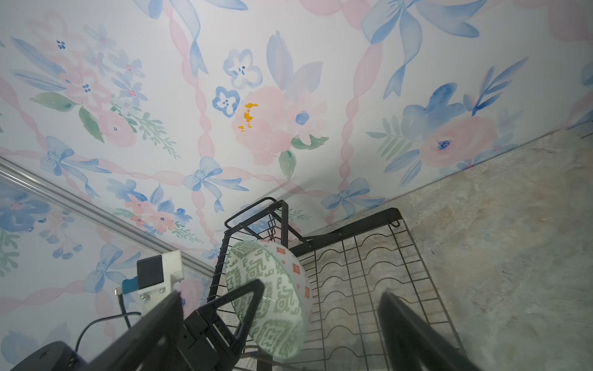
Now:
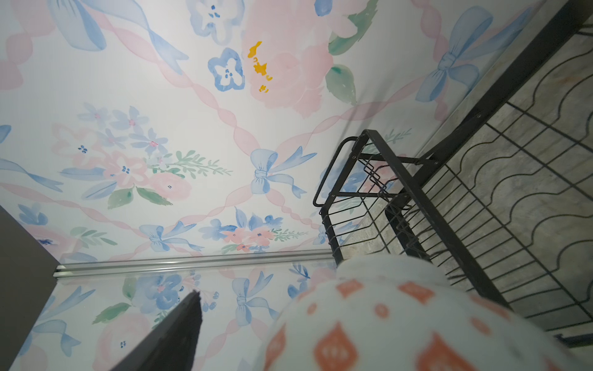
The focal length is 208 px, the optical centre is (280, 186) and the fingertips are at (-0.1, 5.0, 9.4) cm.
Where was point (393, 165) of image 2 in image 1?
[282, 231]
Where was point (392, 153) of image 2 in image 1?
[287, 224]
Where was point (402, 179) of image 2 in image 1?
[282, 242]
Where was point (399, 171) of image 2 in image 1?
[283, 237]
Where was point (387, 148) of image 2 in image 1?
[286, 219]
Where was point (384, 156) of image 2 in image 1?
[282, 222]
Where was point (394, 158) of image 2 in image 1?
[286, 227]
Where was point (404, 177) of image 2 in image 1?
[283, 242]
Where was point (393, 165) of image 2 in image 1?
[283, 231]
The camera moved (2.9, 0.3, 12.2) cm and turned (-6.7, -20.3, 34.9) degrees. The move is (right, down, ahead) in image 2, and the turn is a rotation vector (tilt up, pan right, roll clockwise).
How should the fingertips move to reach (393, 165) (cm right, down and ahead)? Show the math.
In image 1: (282, 231)
Lens distortion: small, but non-square pixels can throw off triangulation
Estimated depth ≈ 26.4 cm
Right of the camera ≈ 14.4 cm
Down from the camera ≈ -2.4 cm
Offset = (right, down, depth) - fingertips = (14.4, -2.4, 26.4) - (-0.1, 5.0, 9.4) = (14.5, -7.4, 17.0) cm
Between the fingers? no
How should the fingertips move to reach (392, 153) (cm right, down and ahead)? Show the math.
In image 1: (287, 224)
Lens distortion: small, but non-square pixels can throw off triangulation
Estimated depth ≈ 27.9 cm
Right of the camera ≈ 15.1 cm
Down from the camera ≈ -4.1 cm
Offset = (right, down, depth) - fingertips = (15.1, -4.1, 27.9) - (-0.1, 5.0, 9.4) = (15.2, -9.1, 18.5) cm
Between the fingers? no
